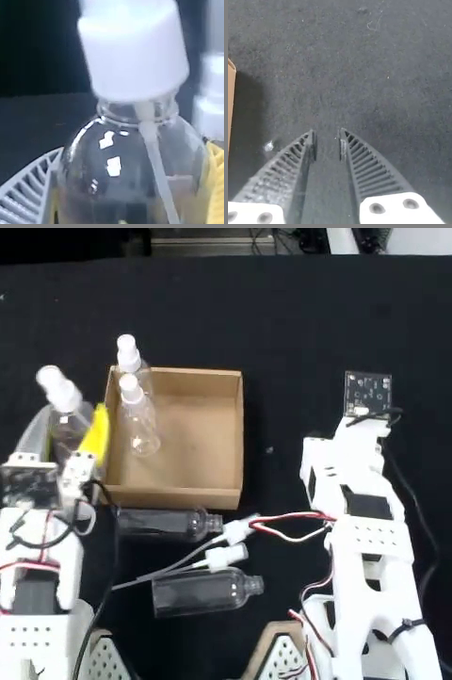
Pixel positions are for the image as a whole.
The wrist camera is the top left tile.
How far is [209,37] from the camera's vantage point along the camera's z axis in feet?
6.522

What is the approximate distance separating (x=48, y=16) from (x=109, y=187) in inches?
19.94

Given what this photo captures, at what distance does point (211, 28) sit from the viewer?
1.959 meters

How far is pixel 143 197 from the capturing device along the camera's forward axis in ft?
0.300

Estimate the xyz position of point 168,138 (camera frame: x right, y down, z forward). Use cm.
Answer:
(1.3, 0.6, 9.2)

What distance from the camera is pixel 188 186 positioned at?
3.73 inches

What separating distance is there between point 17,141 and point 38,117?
0.042 meters

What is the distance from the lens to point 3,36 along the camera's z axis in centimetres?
56.2

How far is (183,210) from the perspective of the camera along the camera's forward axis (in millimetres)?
95

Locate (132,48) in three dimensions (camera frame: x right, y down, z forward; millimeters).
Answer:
(4, -13, 79)

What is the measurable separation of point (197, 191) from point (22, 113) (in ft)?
1.111

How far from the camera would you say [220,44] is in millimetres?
1993

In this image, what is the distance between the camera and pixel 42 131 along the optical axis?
384 millimetres

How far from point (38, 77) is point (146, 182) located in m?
0.540

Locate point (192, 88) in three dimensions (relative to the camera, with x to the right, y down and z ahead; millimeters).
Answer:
(93, -28, 445)

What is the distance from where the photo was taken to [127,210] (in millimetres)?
92
